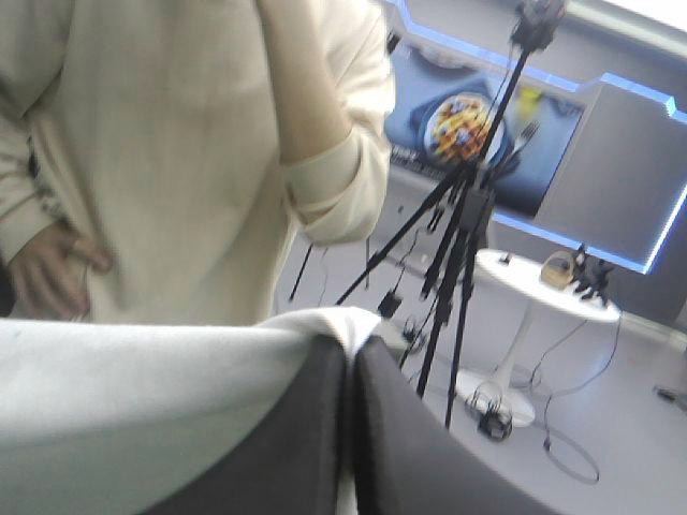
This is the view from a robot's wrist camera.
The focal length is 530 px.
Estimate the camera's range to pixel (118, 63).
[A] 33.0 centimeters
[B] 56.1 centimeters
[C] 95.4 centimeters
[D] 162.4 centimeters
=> [B] 56.1 centimeters
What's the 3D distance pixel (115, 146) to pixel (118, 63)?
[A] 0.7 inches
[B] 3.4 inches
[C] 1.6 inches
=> [B] 3.4 inches
